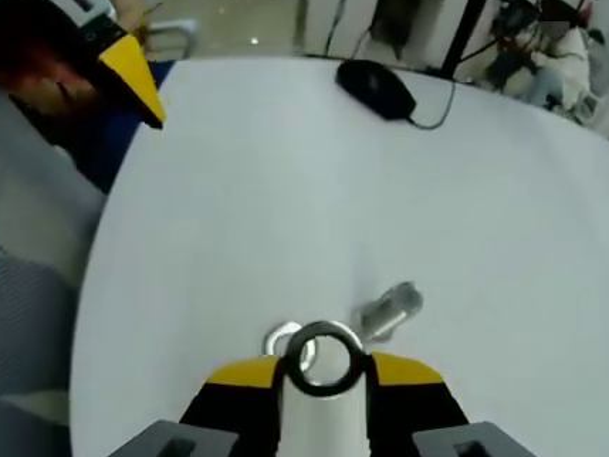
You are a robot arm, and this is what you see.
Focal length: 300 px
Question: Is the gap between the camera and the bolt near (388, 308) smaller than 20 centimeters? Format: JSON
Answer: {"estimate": true}

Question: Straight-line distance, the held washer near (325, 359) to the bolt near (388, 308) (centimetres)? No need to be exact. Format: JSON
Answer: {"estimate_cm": 7}

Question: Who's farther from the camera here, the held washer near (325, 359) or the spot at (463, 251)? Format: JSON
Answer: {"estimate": "spot at (463, 251)"}

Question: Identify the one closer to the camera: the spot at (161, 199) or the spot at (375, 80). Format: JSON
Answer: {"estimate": "spot at (161, 199)"}

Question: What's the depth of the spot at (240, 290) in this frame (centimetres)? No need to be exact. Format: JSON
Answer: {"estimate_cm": 21}

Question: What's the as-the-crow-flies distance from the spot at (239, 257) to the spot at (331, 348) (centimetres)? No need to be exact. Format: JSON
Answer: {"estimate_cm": 9}

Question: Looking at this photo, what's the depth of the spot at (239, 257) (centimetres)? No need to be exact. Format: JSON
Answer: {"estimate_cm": 22}

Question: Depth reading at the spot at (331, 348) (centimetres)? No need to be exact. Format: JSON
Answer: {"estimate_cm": 19}

